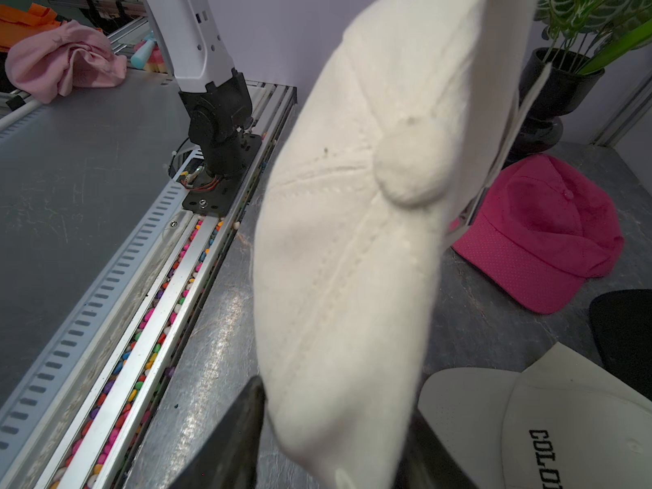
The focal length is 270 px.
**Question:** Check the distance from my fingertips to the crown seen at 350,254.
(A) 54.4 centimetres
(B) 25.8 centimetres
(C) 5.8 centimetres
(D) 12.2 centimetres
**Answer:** C

